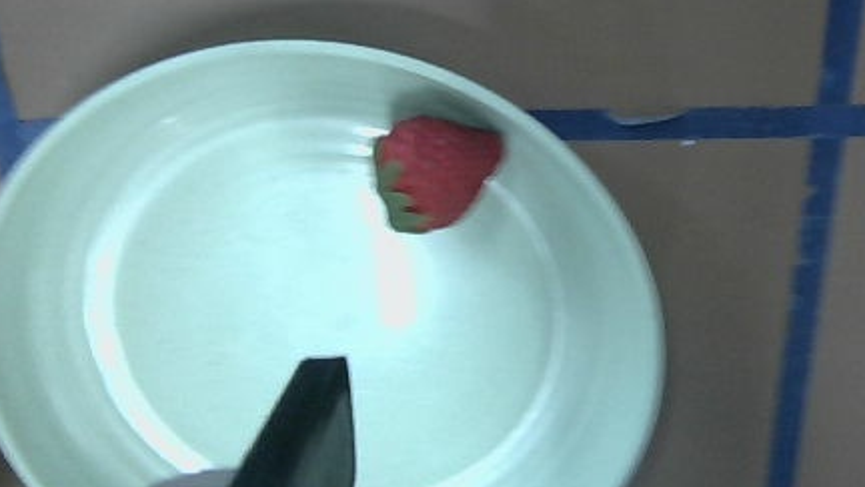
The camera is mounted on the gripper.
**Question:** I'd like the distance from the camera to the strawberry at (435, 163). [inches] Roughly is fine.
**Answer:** 9

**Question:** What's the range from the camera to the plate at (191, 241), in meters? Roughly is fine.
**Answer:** 0.28

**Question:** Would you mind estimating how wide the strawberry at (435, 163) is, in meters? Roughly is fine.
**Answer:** 0.03

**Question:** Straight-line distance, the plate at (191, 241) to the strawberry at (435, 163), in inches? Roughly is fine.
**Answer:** 3

